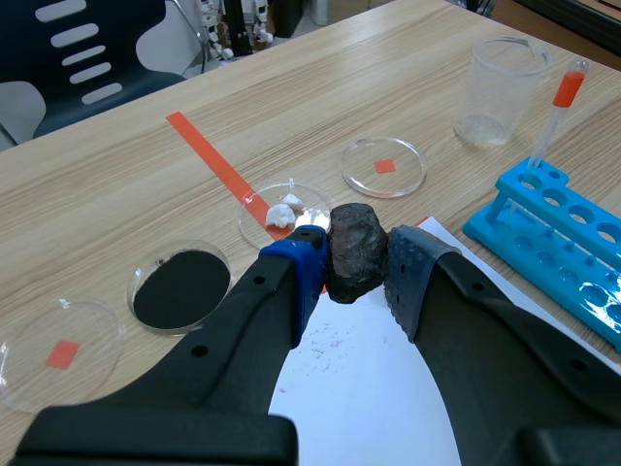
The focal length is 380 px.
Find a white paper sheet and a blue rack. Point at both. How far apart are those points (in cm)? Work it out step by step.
White paper sheet: at (356, 388), depth ≈ 27.7 cm
Blue rack: at (538, 238), depth ≈ 33.6 cm
Difference across the image ≈ 20.1 cm
Depth difference = 33.6 - 27.7 = 5.9 cm
Straight-line distance = √(difference across the image² + depth difference²) = √(20.1² + 5.9²) = 20.9 cm
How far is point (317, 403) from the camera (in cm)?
27.1
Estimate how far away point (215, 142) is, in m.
0.44
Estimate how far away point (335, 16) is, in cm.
195.3
